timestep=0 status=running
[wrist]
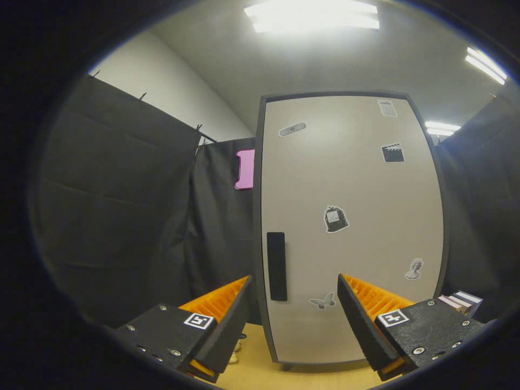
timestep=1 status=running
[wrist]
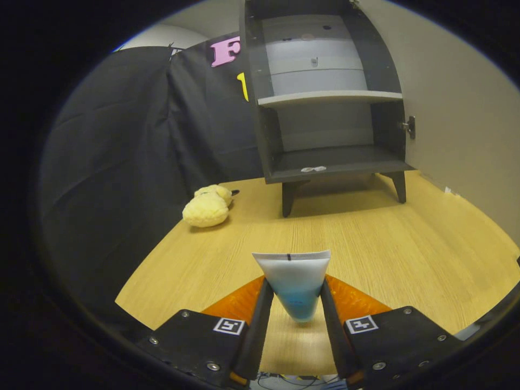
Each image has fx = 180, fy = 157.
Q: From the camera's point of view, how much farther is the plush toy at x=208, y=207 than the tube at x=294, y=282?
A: Approximately 34.7 centimetres.
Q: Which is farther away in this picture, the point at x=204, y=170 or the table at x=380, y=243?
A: It's the point at x=204, y=170.
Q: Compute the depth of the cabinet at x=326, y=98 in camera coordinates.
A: The depth is 30.7 centimetres.
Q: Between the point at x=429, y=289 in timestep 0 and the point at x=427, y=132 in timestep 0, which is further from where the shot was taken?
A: That would be the point at x=427, y=132 in timestep 0.
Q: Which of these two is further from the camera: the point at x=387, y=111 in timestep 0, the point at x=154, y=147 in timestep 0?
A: The more distant is the point at x=154, y=147 in timestep 0.
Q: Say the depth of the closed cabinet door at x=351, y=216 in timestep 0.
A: Estimated at 25.3 centimetres.
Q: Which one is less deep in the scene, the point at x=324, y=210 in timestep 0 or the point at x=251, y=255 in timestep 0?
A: The point at x=324, y=210 in timestep 0, I think.
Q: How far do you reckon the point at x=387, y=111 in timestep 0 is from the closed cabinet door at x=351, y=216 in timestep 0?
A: The distance is about 28.0 centimetres.
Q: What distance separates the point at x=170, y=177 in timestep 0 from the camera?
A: The depth is 100.0 centimetres.
